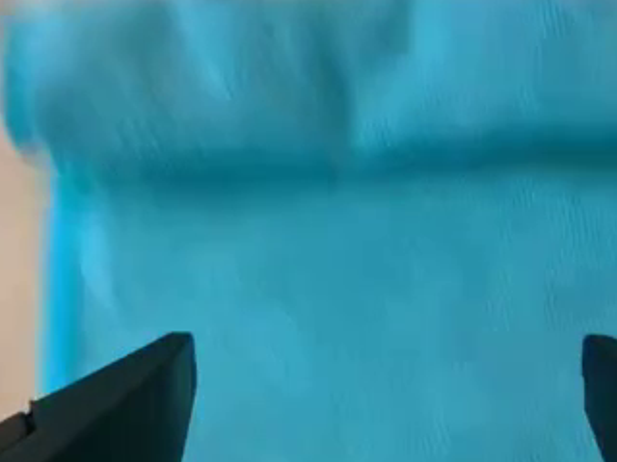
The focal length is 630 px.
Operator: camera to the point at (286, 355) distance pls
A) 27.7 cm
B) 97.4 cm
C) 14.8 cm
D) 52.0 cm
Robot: C
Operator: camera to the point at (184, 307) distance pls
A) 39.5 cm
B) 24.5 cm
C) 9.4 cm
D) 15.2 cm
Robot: D
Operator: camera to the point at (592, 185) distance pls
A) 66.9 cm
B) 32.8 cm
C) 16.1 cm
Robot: C
